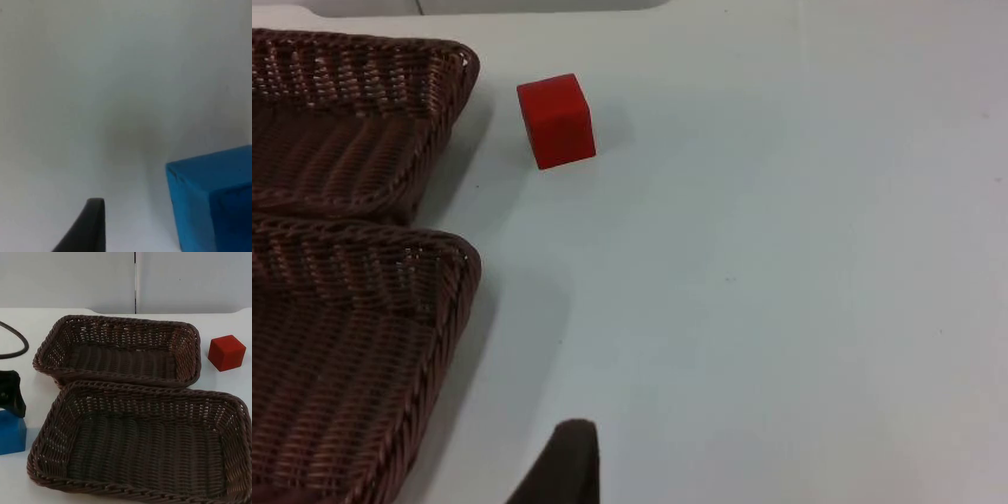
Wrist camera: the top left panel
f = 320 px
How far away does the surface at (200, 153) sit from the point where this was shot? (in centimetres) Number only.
17.4
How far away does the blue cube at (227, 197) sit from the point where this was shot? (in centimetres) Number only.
12.1
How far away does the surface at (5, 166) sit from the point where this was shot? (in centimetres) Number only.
15.4
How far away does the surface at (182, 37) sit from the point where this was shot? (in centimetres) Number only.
16.9
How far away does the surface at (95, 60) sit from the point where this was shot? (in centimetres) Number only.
16.1
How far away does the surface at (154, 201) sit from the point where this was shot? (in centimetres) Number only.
17.0
